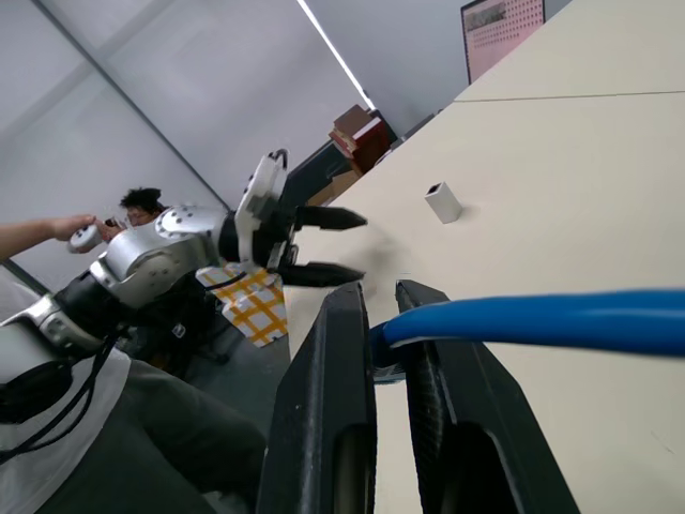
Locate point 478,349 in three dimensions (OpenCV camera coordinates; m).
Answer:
(0.024, 0.016, 0.070)

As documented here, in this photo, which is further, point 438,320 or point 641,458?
point 641,458

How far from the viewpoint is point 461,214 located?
0.382 m

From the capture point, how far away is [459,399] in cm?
6.2

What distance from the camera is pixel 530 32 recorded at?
80.3cm

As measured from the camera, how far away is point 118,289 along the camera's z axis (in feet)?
1.164

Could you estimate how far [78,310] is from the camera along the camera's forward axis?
354 mm

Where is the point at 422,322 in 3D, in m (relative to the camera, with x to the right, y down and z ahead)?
(0.013, 0.010, 0.065)

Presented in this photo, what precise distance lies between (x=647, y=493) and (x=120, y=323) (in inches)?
14.82

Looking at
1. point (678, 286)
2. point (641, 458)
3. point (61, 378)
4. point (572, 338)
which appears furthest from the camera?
point (61, 378)

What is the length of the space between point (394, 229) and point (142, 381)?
0.536 m

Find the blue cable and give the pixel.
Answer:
(557,322)

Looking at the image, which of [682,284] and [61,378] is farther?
[61,378]

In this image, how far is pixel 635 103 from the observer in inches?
12.96

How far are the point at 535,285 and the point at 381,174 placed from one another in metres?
0.381

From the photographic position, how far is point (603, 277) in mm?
230

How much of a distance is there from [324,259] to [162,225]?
189 millimetres

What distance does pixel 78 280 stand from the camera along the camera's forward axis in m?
0.368
